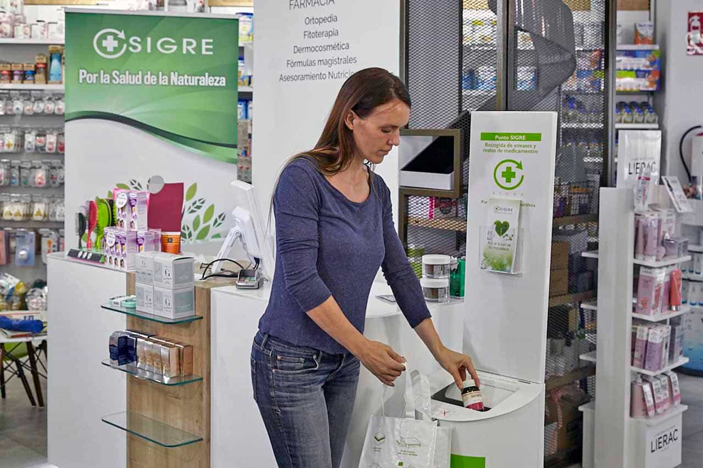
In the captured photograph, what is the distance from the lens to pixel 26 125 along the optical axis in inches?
268

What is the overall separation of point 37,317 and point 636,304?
346cm

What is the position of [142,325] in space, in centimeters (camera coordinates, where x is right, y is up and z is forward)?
(-87, -38, 353)

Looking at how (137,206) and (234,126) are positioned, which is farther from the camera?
(234,126)

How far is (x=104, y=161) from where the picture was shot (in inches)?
190

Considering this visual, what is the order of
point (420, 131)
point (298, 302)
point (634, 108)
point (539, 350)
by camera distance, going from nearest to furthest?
point (298, 302) < point (539, 350) < point (420, 131) < point (634, 108)

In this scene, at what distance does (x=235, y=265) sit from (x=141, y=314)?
503 millimetres

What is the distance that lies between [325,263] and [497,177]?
1.00 meters

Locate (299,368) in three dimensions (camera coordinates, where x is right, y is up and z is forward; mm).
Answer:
(-134, -344, 2166)

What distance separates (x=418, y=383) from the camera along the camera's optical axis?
2535 mm

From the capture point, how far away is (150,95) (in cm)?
495

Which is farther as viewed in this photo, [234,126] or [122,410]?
[234,126]

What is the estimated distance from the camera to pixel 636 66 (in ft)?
22.1

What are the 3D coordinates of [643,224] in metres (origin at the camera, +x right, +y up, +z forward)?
(1.40, 0.05, 4.06)

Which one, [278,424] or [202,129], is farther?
[202,129]

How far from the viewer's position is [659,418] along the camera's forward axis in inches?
164

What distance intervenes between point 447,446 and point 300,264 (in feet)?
2.75

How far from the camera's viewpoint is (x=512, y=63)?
11.4ft

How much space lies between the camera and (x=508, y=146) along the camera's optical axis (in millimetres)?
2863

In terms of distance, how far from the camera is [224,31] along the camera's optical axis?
502 centimetres

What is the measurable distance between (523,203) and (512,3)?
1.02m

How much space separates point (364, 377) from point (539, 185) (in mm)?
852

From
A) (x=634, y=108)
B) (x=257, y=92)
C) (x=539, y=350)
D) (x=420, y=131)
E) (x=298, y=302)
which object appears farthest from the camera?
(x=634, y=108)
